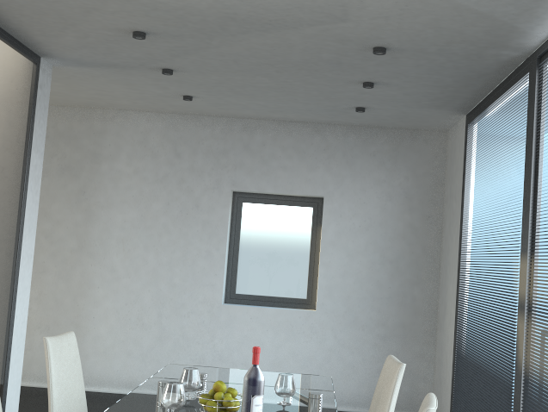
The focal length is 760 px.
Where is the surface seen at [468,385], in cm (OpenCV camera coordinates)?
(143, 132, 559)

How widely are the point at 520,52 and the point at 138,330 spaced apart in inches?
177

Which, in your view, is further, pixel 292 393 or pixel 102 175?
pixel 102 175

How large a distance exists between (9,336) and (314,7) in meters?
3.15

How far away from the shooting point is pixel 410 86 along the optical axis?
5.56 m

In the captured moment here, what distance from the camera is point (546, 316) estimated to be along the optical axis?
3893 mm

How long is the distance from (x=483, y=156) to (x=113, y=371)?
400 cm

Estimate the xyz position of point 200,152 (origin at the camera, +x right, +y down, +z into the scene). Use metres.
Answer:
(-0.71, -0.52, 7.42)

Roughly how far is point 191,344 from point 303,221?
1.60 metres

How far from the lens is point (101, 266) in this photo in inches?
291

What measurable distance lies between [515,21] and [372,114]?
2.80 meters

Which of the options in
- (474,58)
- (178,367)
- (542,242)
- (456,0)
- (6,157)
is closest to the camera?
(456,0)

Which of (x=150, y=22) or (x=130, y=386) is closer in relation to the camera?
(x=150, y=22)

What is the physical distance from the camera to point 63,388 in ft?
11.4

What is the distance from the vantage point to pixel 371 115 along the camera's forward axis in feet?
22.1

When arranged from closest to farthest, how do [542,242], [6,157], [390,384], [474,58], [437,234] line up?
[390,384] < [542,242] < [474,58] < [6,157] < [437,234]

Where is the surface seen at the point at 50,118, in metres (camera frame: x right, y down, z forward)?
(-2.19, -0.86, 7.52)

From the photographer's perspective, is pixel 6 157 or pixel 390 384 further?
pixel 6 157

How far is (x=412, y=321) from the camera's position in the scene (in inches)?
284

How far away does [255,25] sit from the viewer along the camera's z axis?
437 centimetres

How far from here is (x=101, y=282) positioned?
24.2ft

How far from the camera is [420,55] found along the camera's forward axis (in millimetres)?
4718

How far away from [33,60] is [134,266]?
2555 mm
